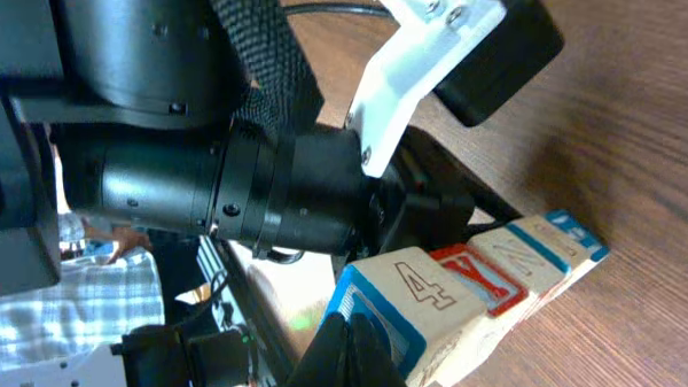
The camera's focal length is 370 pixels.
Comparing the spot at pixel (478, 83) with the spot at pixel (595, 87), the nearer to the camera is the spot at pixel (478, 83).
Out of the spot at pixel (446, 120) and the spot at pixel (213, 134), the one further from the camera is the spot at pixel (446, 120).
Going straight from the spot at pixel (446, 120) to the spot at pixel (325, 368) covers 21.4 cm.
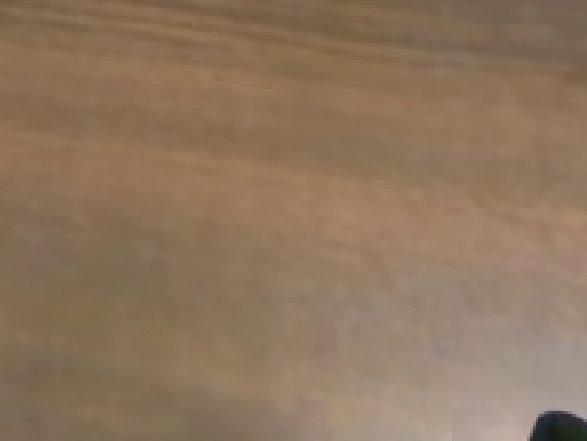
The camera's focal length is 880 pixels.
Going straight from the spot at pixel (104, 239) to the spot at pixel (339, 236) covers 12.2 cm.
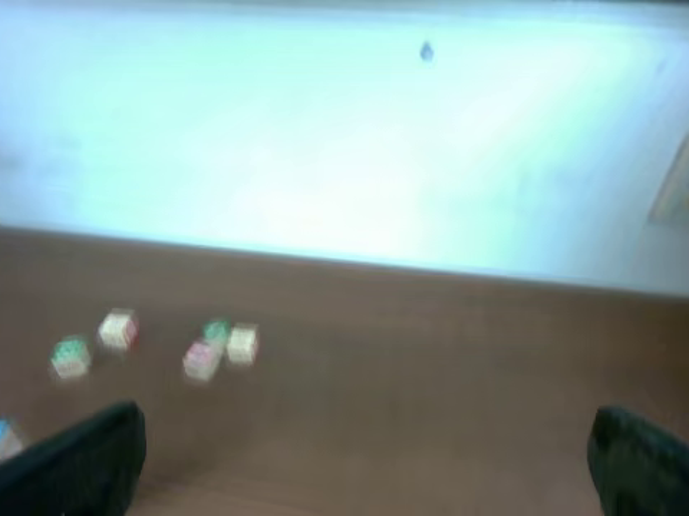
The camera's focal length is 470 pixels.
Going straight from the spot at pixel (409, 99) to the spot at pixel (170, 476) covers 51.8 cm.
